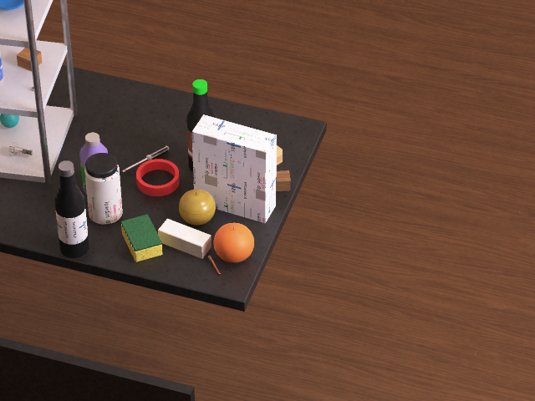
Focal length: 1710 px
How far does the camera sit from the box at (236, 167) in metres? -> The camera depth at the box at (236, 167) is 3.51 meters.
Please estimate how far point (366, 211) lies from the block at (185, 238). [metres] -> The distance of point (366, 211) from the block at (185, 238) is about 1.39 meters.
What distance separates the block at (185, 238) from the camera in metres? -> From where the picture was taken, the block at (185, 238) is about 3.51 meters away.
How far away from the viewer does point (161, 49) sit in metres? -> The distance between the camera and point (161, 49) comes out to 5.34 meters.
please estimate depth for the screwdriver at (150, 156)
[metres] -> From the viewpoint of this photo, the screwdriver at (150, 156) is 3.72 meters away.
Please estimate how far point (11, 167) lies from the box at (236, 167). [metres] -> Between point (11, 167) and the box at (236, 167), the distance is 0.52 meters.
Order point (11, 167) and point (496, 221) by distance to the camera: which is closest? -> In the comparison between point (11, 167) and point (496, 221), the closer to the camera is point (11, 167).
